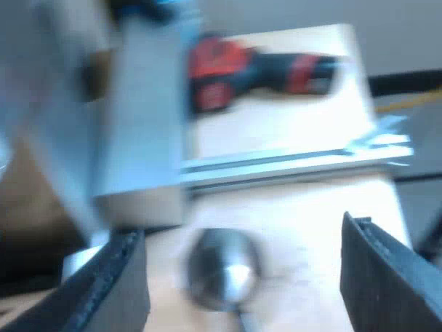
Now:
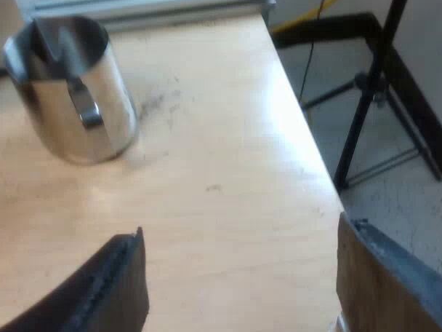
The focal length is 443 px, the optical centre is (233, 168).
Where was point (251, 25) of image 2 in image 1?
[376, 187]
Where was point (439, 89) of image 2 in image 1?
out of view
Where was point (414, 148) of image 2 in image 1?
out of view
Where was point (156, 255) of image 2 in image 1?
out of view
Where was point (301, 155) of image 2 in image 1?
out of view
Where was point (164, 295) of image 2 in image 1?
out of view
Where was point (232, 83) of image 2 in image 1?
hidden
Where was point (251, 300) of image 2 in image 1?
out of view
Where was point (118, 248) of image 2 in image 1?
on the gripper
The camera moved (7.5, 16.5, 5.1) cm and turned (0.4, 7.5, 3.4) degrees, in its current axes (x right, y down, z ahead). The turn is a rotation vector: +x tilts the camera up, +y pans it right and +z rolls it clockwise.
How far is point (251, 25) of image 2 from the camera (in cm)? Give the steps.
Match in image 1: (376, 187)
Lens distortion: small
Without the rotation = (376, 187) rotated by (-0.4, -7.5, -3.4) degrees = (315, 183)
Parallax in y = 183 - 25 = 158 px
Pixels from centre = 183 - 168 = 15 px
Depth = (focal length · move down - pixels from centre · move ahead) / parallax = (443 · 16.5 - 15 · 5.1) / 158 = (7309.5 - 76.5) / 158 = 7233 / 158 = 45.8 cm
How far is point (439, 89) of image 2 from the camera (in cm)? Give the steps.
Match in image 1: out of view, so can't triangulate
Depth ≈ 125.9 cm
